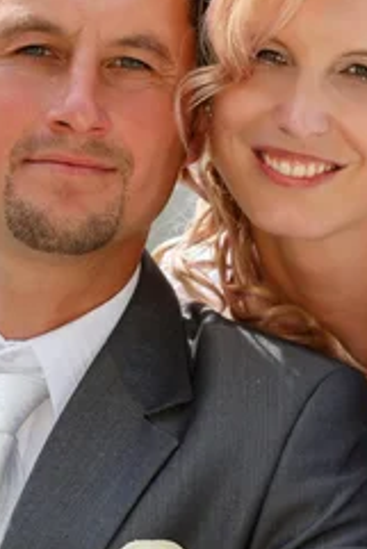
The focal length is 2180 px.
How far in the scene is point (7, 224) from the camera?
3313 mm

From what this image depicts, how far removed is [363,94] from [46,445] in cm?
80

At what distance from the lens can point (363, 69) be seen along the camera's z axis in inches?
137

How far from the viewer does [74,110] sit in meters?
3.22

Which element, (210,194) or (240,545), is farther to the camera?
(210,194)

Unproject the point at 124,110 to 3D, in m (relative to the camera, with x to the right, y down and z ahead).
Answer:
(-0.09, -0.25, 3.29)

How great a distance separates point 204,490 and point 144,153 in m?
0.55

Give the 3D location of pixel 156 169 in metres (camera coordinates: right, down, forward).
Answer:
(-0.04, -0.16, 3.36)

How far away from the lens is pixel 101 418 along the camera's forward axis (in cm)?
314

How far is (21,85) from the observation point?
3.29 m

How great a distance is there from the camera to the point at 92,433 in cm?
312

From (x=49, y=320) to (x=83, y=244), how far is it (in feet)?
0.51

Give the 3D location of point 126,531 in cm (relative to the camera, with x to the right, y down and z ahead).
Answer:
(-8, 36, 305)

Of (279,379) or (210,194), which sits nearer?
(279,379)

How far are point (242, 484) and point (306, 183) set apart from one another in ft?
1.93

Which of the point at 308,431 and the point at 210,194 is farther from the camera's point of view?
the point at 210,194

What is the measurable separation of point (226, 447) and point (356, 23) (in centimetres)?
74

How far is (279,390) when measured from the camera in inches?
125

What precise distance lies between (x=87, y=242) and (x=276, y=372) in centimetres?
35

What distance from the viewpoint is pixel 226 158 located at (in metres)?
3.53

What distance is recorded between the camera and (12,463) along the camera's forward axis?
10.4 feet
